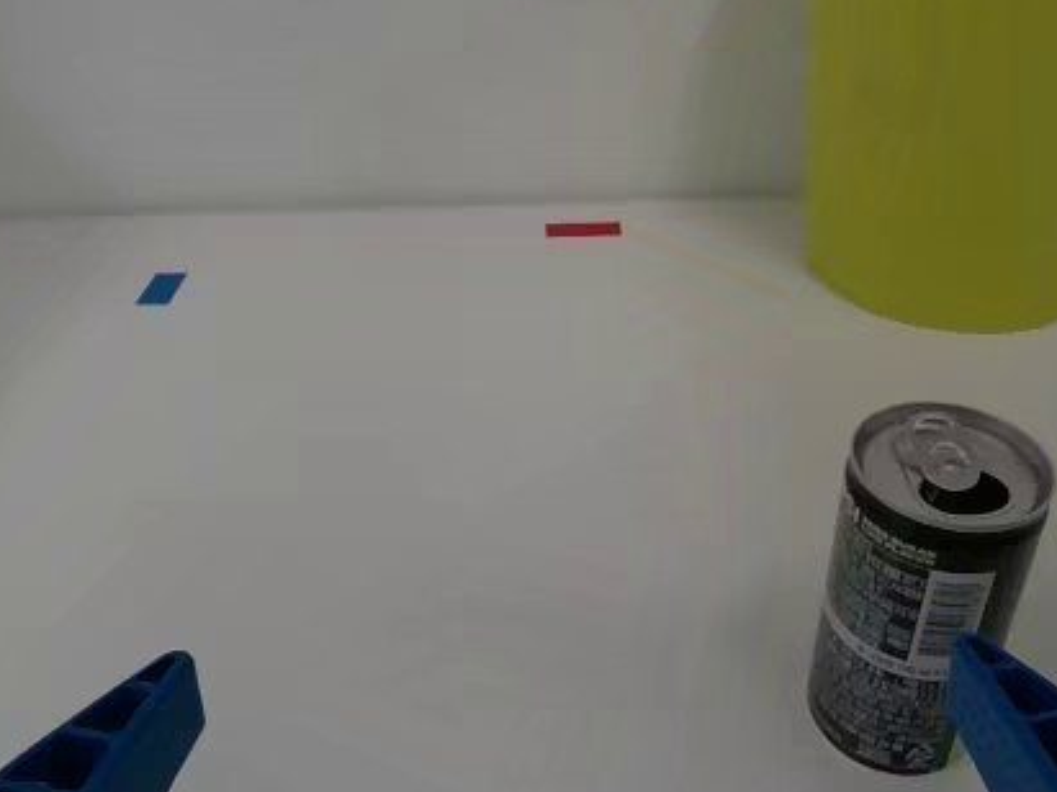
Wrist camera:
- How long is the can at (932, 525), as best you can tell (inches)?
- about 4.3 in
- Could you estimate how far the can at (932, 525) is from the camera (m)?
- about 0.248 m
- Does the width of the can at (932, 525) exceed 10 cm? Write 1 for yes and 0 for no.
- 0
